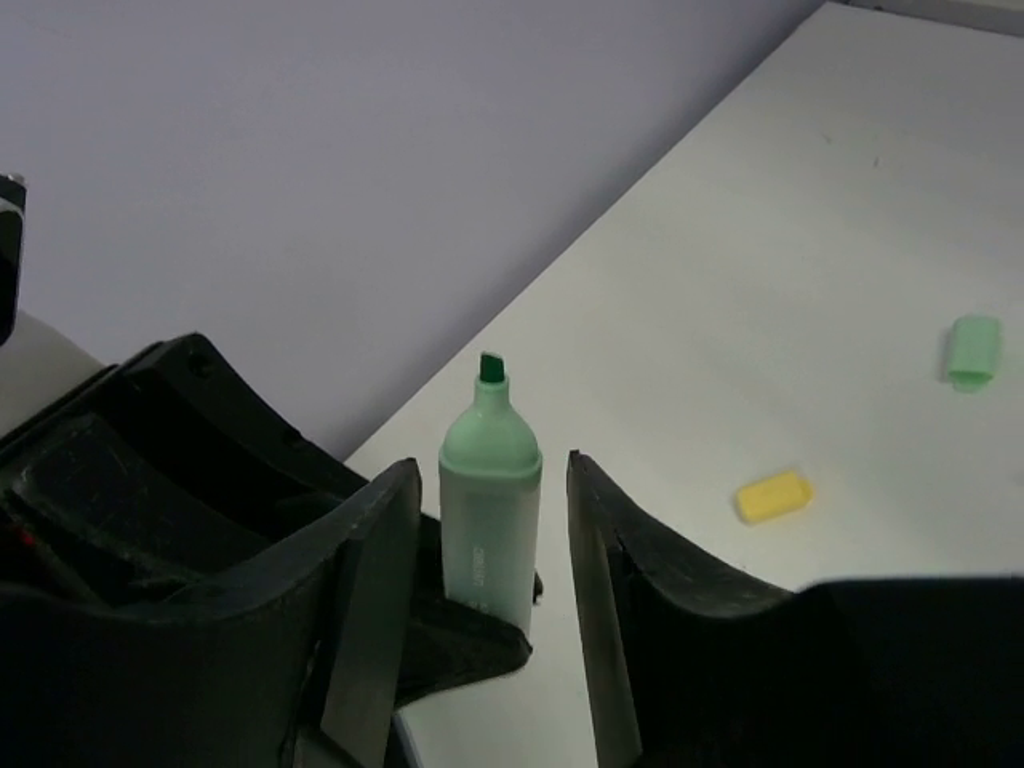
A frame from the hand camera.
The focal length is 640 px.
Can the hand, opened 1.2 cm, get around the green marker near 492,463? (Y/N) -> N
How far is the green marker near 492,463 from me, looking through this camera? (Unit: cm) Tell me briefly. -> Roughly 14.1 cm from the viewpoint.
Please report the distance between the lens and the yellow marker near 788,492. (Unit: cm) Tell me briefly. -> 39.1 cm or so.
